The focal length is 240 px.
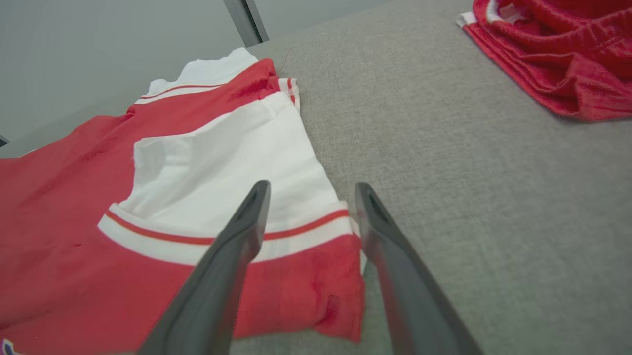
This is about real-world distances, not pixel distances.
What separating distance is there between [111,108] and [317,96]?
31.9cm

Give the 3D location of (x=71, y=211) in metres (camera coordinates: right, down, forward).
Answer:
(-0.190, 0.029, 0.182)

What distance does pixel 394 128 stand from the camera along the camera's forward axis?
0.499 ft

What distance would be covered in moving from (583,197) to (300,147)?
14.4cm

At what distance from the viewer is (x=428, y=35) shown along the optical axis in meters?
0.214

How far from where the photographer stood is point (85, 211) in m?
0.178

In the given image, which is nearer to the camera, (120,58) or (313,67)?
(313,67)

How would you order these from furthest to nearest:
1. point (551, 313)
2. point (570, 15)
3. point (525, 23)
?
point (525, 23)
point (570, 15)
point (551, 313)

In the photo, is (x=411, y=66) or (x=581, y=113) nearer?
(x=581, y=113)

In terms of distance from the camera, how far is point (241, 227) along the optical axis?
0.082 metres

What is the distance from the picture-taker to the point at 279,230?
12.5cm

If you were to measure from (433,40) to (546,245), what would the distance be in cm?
18.5

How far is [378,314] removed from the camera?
9.8 cm

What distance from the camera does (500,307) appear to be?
8.9 centimetres

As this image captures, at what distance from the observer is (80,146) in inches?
9.11

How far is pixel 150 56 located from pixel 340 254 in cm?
76.0

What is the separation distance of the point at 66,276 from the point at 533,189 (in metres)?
0.263

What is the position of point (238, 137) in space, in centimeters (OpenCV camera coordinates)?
(-5.5, -2.7, 17.6)

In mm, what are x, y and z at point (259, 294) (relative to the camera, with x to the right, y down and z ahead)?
(-24, 55, 109)

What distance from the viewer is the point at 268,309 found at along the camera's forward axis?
10.5 cm

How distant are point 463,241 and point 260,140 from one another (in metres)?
0.134

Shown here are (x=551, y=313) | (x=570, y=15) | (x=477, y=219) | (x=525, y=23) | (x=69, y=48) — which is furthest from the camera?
(x=69, y=48)
